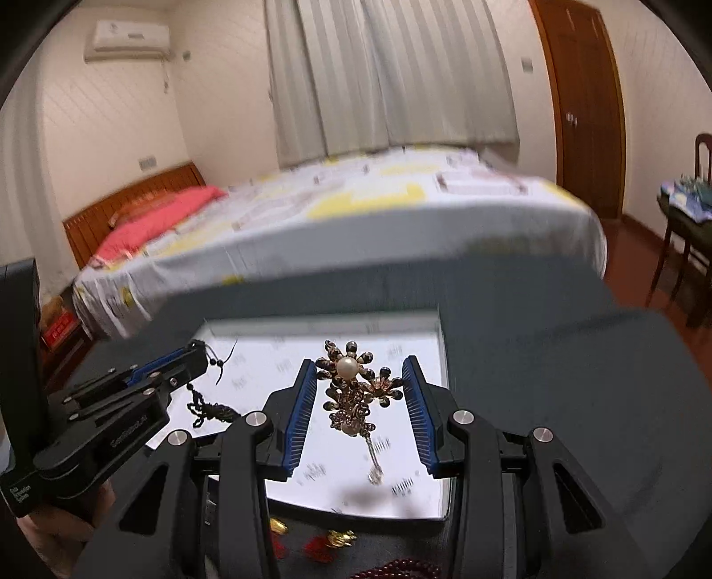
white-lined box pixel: x=401, y=472
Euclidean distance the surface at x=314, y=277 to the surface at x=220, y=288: 0.24 meters
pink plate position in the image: not in view
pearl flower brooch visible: yes
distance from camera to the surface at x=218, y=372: 0.31 meters
